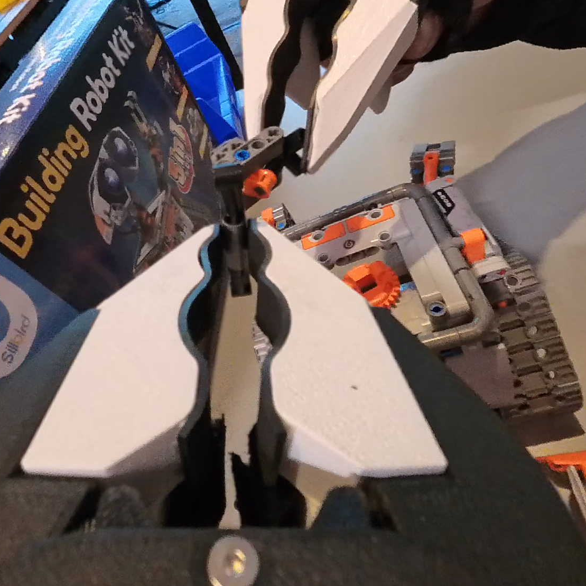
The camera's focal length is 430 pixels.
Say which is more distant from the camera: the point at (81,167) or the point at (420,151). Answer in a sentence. The point at (420,151), it's more distant.
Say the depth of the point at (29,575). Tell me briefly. Roughly 1.8 inches.
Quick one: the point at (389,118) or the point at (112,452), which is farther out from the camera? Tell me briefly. Probably the point at (389,118).
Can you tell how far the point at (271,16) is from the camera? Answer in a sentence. The depth is 6.3 inches.
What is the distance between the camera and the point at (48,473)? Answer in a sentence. It's about 2.4 inches away.
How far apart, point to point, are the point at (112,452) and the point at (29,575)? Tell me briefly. Just about 0.7 inches.
